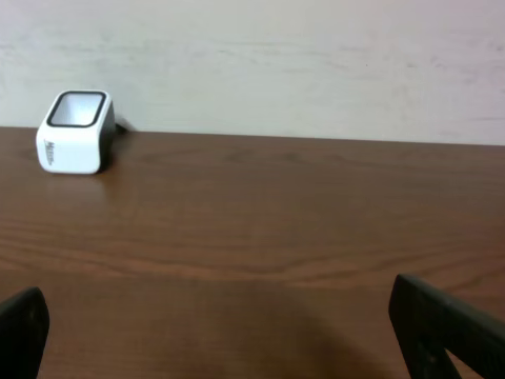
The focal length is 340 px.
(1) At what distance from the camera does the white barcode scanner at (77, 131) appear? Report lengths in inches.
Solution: Estimated at 18.1 in.
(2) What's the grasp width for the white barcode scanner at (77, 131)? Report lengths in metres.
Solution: About 0.107 m, judging by the image.
